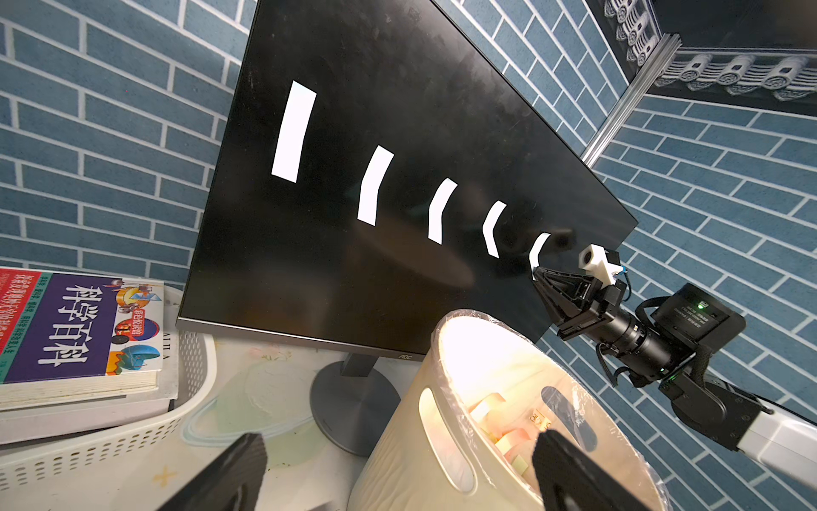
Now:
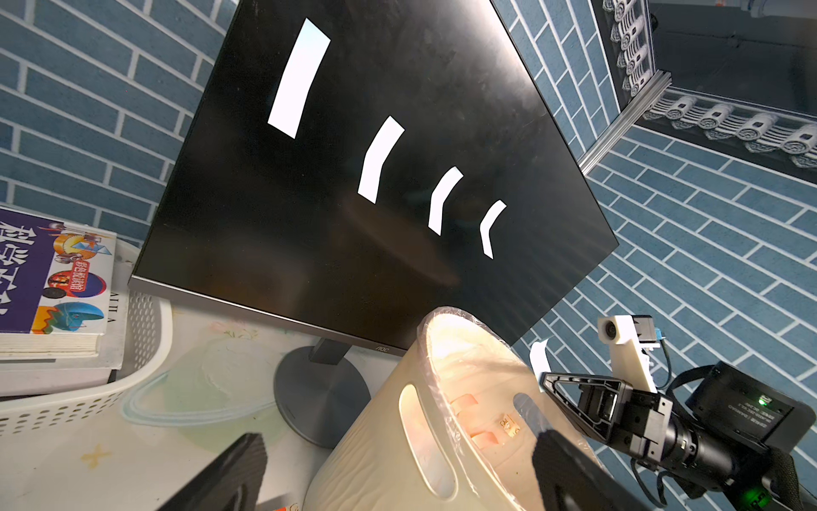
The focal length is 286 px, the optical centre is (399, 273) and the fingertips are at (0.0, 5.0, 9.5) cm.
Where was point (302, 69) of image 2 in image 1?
[295, 122]
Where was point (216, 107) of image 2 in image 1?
[229, 168]
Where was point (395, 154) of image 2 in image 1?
[389, 178]
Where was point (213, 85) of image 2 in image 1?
[225, 149]
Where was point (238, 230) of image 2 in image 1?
[262, 264]
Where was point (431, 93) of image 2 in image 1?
[414, 118]
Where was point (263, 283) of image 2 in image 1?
[291, 308]
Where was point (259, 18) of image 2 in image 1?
[255, 90]
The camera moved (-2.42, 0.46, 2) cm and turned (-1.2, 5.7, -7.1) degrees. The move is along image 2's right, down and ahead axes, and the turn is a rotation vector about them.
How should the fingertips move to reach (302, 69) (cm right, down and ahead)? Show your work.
In image 1: (295, 122)
Lens distortion: small, but non-square pixels can throw off triangulation
Estimated depth: about 21.4 cm
Right of the camera: about -7.3 cm
Down from the camera: about -14.3 cm
From the fingertips = (right, down, depth) - fingertips = (-7.3, -14.3, 21.4) - (0.0, 5.0, 9.5) = (-7.3, -19.3, 11.9) cm
Between the fingers? no
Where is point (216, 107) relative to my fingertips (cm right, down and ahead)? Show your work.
In image 1: (229, 168)
Lens distortion: small, but non-square pixels can throw off triangulation
Estimated depth: about 21.1 cm
Right of the camera: about -13.5 cm
Down from the camera: about -11.5 cm
From the fingertips = (right, down, depth) - fingertips = (-13.5, -11.5, 21.1) - (0.0, 5.0, 9.5) = (-13.5, -16.5, 11.6) cm
Between the fingers? no
